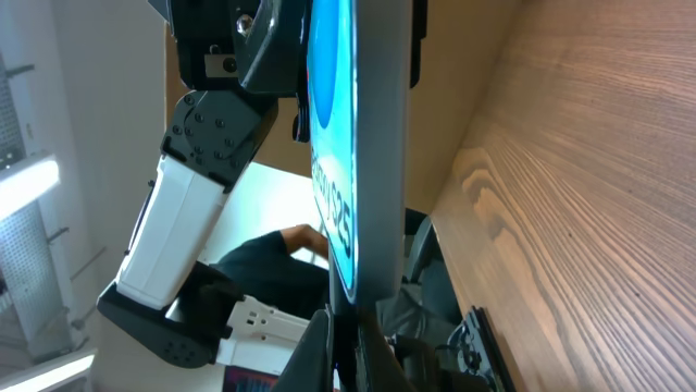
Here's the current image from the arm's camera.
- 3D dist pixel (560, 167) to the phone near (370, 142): 0.5 m.
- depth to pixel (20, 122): 2.0 m.
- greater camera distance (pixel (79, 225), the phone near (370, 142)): Pixel (79, 225).
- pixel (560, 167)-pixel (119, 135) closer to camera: Pixel (560, 167).
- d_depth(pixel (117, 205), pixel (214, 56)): 2.5 m.
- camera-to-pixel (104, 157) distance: 2.5 m.
